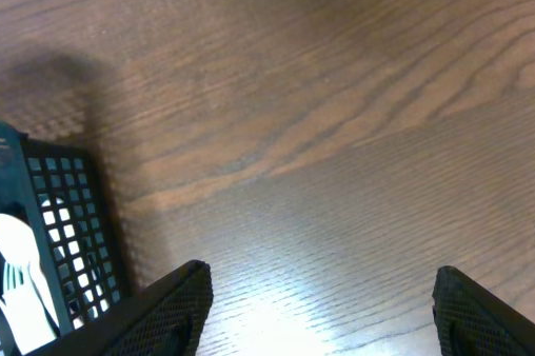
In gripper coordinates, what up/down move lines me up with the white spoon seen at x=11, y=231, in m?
0.097 m down
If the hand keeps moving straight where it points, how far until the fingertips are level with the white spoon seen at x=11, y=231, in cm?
16.0 cm
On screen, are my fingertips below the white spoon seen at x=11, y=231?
yes
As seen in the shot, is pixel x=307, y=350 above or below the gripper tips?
below
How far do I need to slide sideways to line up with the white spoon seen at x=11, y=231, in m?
0.259 m left
